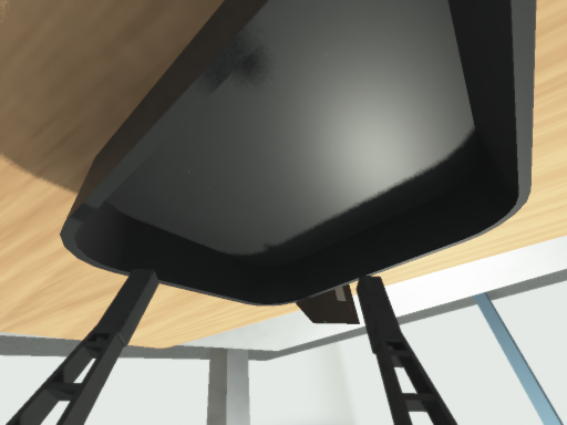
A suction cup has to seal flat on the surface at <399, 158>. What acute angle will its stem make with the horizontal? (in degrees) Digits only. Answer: 90
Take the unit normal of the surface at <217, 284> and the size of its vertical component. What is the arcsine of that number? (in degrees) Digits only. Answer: 0
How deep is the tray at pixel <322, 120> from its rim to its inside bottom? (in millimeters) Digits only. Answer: 33
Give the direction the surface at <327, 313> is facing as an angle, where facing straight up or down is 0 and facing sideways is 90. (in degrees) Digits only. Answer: 90
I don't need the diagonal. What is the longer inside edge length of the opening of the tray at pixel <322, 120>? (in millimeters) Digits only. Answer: 173
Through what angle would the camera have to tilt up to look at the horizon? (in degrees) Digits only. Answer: 36
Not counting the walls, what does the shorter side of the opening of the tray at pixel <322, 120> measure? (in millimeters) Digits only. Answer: 153
